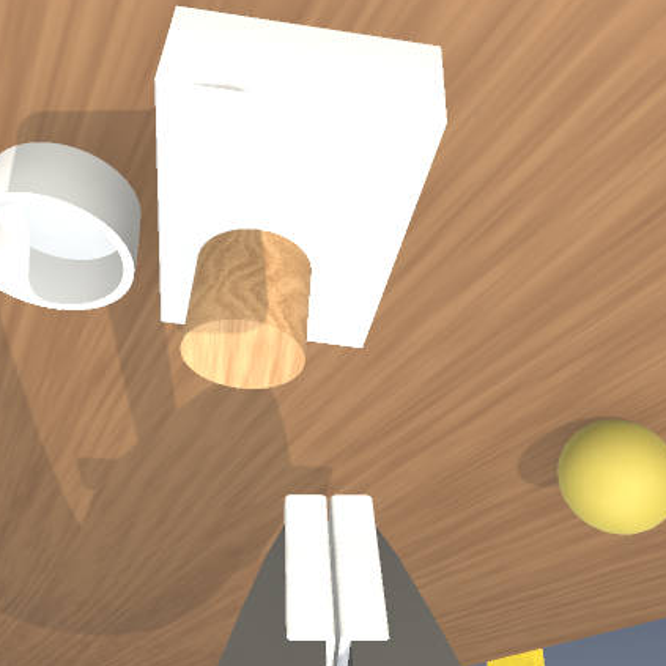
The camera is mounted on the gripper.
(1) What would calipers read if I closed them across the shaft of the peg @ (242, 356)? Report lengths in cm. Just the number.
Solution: 2.8
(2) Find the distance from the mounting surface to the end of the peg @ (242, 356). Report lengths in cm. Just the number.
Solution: 2.5
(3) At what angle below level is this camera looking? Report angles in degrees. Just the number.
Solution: 35
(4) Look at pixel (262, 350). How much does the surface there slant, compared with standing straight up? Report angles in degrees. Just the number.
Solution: 90
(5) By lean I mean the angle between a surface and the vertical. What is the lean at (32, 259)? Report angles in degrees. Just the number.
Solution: 7
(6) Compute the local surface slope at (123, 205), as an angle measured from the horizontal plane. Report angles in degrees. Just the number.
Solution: 83
